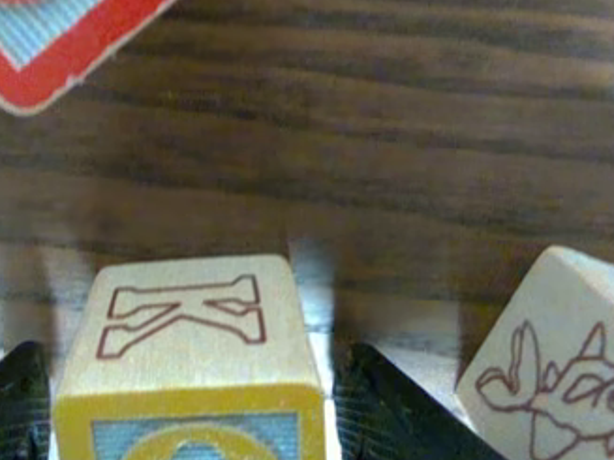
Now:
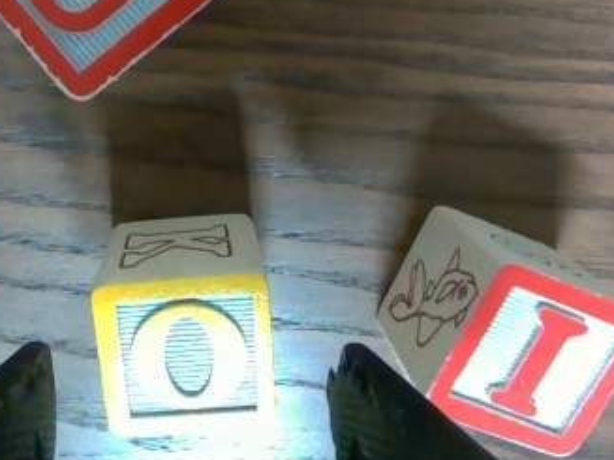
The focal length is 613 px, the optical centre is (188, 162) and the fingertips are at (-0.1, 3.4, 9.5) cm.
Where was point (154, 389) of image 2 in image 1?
out of view
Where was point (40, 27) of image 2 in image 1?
out of view
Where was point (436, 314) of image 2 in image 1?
[566, 421]
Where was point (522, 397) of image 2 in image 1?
out of view
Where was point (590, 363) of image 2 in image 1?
out of view
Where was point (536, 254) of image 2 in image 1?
out of view
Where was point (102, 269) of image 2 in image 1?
[73, 354]
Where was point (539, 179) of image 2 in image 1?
out of view
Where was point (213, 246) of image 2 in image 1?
[237, 320]
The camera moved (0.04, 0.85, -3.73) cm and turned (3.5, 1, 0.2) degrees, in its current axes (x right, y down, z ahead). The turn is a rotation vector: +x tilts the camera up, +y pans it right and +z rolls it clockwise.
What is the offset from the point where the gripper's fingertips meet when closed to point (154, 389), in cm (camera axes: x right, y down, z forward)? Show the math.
Same point in image 1: out of view, so can't triangulate
Depth by eye: about 10.5 cm
Right of the camera = (x - centre x) * depth / focal length = (154 - 188) * 10.5 / 613 = -0.6 cm
Down from the camera = (y - centre y) * depth / focal length = (389 - 162) * 10.5 / 613 = 3.9 cm
Offset = (right, down, depth) - fingertips = (-0.6, 3.9, 10.5) - (-0.1, 3.4, 9.5) = (-0.5, 0.5, 1.0) cm
Between the fingers? maybe
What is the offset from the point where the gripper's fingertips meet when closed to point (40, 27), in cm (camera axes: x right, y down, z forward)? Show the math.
Same point in image 1: out of view, so can't triangulate
Depth by eye: about 9.1 cm
Right of the camera = (x - centre x) * depth / focal length = (40 - 188) * 9.1 / 613 = -2.2 cm
Down from the camera = (y - centre y) * depth / focal length = (27 - 162) * 9.1 / 613 = -2.0 cm
Offset = (right, down, depth) - fingertips = (-2.2, -2.0, 9.1) - (-0.1, 3.4, 9.5) = (-2.1, -5.4, -0.4) cm
Between the fingers? no
